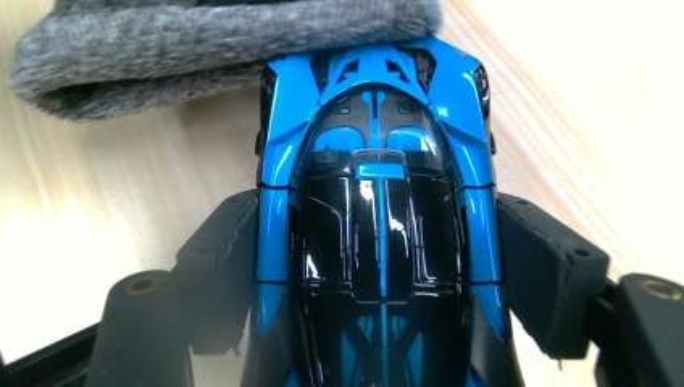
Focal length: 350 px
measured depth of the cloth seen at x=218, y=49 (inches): 4.2
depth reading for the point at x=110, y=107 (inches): 5.2
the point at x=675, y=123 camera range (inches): 6.8
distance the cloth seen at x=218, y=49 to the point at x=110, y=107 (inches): 2.3
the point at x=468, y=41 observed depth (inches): 7.6
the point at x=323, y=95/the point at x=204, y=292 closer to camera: point at x=204, y=292
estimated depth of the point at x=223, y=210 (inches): 3.2
